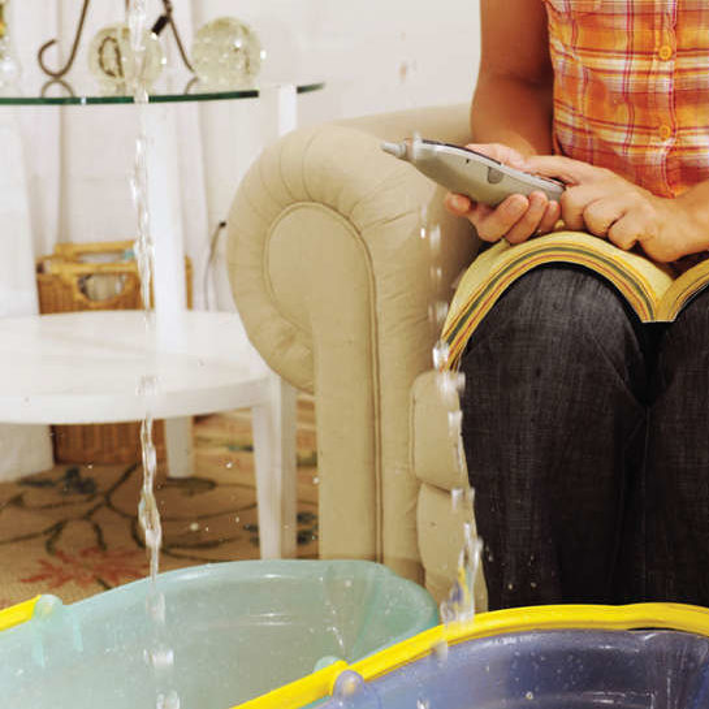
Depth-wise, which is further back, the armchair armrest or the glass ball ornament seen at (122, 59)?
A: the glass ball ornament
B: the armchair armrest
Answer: A
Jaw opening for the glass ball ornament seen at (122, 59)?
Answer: 0.1 m.
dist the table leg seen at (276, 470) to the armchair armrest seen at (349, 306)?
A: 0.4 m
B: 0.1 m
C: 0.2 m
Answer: A
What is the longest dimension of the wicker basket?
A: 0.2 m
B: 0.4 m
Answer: B
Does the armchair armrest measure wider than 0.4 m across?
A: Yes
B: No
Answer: B
